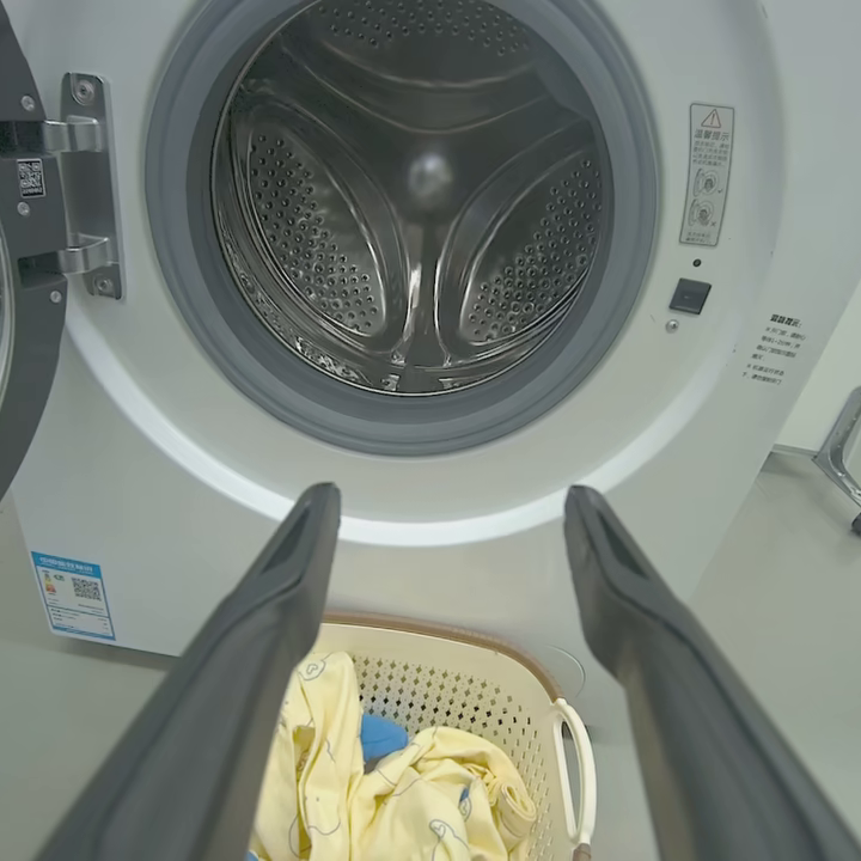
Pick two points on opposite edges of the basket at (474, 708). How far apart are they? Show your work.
True size ≈ 23.0 cm
Opposite edges: (373, 617), (594, 816)
Size in pixels = √((594 - 373)² + (816 - 617)²) = 297 px
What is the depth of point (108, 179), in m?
0.365
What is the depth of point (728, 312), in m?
0.386
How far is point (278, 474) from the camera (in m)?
0.479
